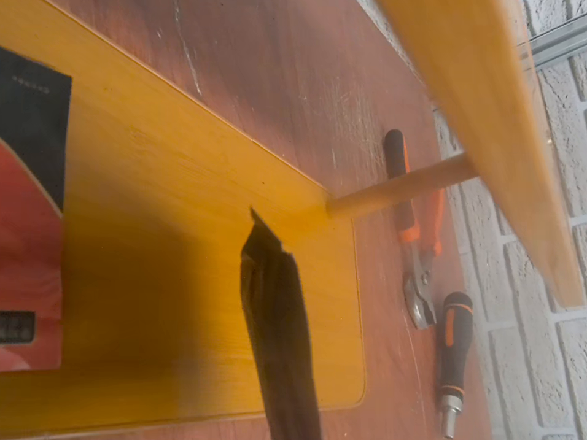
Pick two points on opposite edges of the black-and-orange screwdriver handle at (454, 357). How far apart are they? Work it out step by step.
Actual span ≈ 14.7 cm
Endpoints: (447, 437), (460, 292)
Span in the image = √((460 - 447)² + (437 - 292)²) = 146 px
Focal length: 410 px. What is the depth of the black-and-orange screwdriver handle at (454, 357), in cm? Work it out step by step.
Depth = focal length × actual span / span in the image = 410 × 14.7 / 146 = 41.3 cm
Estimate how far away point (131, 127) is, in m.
0.166
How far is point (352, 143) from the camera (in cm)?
35.9
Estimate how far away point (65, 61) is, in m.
0.148
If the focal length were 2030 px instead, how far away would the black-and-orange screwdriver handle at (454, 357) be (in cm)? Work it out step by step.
Depth = focal length × actual span / span in the image = 2030 × 14.7 / 146 = 204.4 cm
